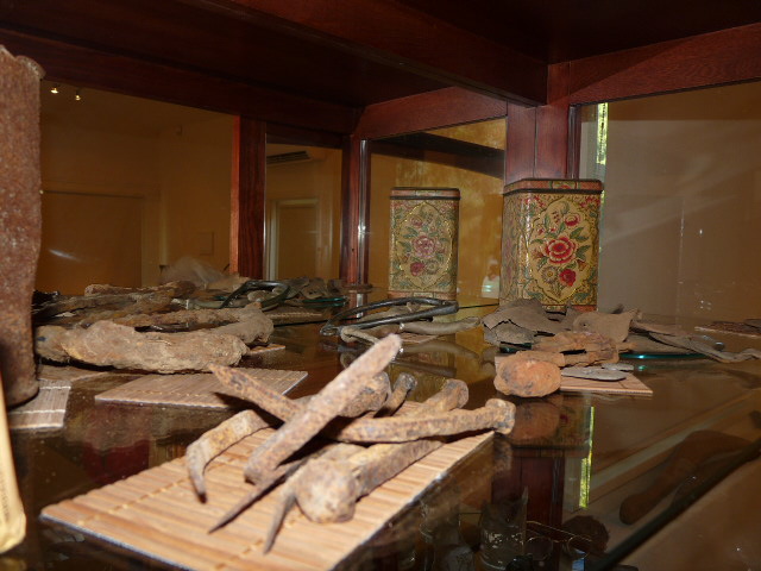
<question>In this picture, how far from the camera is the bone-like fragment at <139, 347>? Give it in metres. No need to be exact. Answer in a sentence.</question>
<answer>The range from the camera to the bone-like fragment at <139, 347> is 0.48 m.</answer>
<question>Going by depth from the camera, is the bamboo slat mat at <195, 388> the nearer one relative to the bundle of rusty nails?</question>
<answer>No</answer>
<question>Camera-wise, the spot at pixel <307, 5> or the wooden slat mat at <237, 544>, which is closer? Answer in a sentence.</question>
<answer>Of the spot at pixel <307, 5> and the wooden slat mat at <237, 544>, the camera is closer to the wooden slat mat at <237, 544>.</answer>
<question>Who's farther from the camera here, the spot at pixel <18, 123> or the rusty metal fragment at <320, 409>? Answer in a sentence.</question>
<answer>Of the pair the spot at pixel <18, 123> and the rusty metal fragment at <320, 409>, the one farther out is the spot at pixel <18, 123>.</answer>
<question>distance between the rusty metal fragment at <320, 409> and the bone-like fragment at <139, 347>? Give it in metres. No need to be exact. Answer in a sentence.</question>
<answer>Measured in 3D, the distance from the rusty metal fragment at <320, 409> to the bone-like fragment at <139, 347> is 0.22 m.</answer>
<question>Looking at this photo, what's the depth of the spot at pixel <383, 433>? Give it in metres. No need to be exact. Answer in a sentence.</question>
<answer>The z-distance from the camera to the spot at pixel <383, 433> is 0.31 m.</answer>
